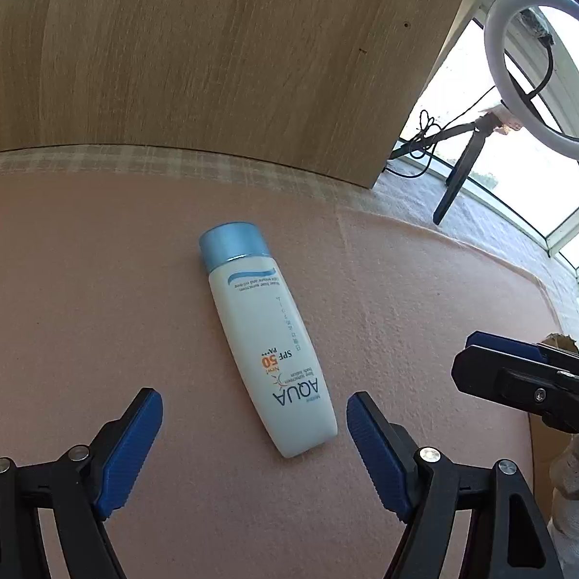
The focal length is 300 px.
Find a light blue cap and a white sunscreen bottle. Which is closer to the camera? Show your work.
Light blue cap: pixel (224, 243), depth ≈ 18.0 cm
White sunscreen bottle: pixel (270, 345), depth ≈ 15.8 cm
Depths: 15.8 < 18.0
Closer to the camera: white sunscreen bottle
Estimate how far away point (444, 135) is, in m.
0.313
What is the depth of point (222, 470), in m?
0.145
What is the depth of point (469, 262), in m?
0.328
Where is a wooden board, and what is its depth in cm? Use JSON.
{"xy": [302, 75], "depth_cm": 21.0}
